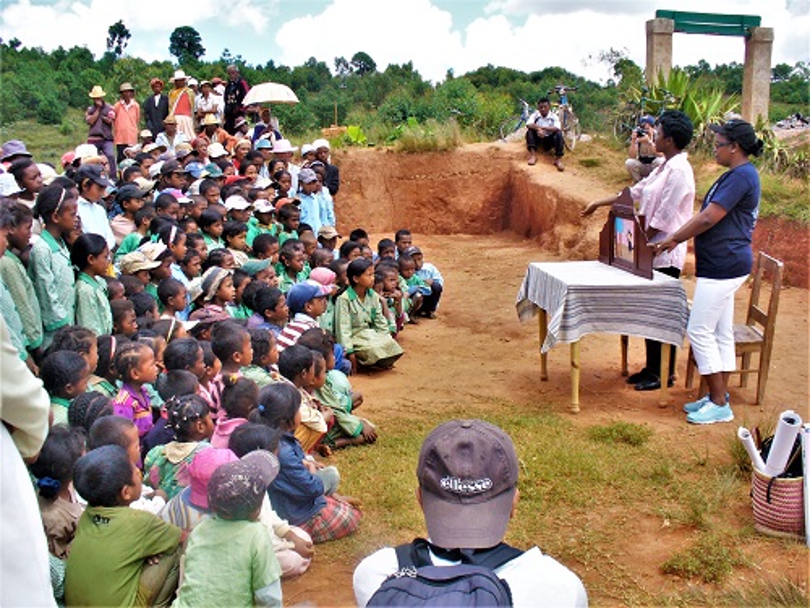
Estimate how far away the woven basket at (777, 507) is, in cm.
440.6
